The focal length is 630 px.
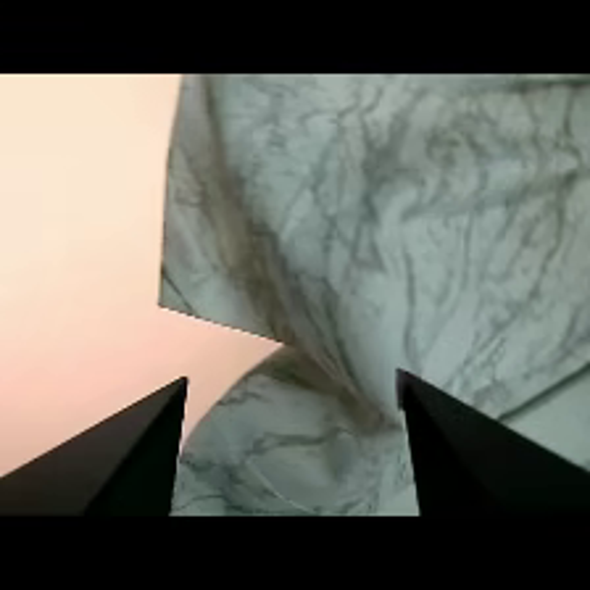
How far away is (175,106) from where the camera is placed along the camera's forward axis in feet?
0.988

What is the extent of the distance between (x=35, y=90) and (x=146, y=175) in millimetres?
59

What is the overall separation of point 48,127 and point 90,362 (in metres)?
0.110

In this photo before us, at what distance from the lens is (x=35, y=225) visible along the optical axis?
288 mm

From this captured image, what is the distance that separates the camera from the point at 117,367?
1.014 ft

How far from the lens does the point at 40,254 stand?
0.951 ft

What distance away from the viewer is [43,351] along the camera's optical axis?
0.970ft

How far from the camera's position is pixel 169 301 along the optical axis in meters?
0.312

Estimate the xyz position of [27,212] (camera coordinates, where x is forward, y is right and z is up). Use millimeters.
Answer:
(286, -112, 42)

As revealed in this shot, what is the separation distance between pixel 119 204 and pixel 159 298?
49 mm

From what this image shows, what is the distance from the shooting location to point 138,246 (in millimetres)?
305

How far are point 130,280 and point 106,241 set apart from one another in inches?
0.86

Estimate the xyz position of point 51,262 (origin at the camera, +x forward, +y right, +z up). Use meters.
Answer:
(0.292, -0.103, 0.020)

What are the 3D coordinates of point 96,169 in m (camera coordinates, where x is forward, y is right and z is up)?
(0.293, -0.083, 0.063)

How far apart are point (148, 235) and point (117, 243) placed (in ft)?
0.051

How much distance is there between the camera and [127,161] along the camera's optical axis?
29.8cm

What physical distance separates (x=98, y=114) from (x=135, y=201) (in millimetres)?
42

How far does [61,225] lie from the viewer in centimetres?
29.1
